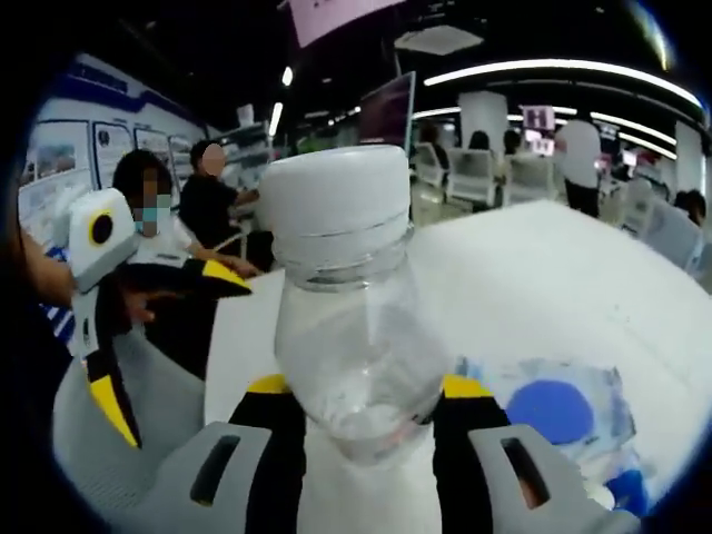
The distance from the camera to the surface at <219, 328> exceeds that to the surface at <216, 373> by 8.0 cm.
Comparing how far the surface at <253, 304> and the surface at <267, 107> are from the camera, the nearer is the surface at <253, 304>.
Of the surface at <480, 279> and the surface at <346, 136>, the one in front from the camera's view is the surface at <480, 279>.
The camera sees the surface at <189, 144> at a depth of 263.8 cm.
